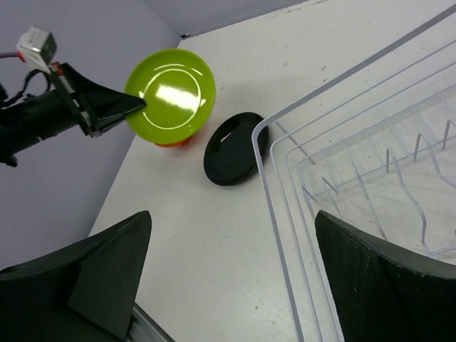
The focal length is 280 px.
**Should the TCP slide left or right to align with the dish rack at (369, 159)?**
right

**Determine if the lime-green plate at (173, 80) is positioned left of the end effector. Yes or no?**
Yes.

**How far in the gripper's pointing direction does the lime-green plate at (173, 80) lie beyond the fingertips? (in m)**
0.320

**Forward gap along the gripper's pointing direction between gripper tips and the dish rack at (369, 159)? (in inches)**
6.7

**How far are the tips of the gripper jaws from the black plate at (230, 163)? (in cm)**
37.3

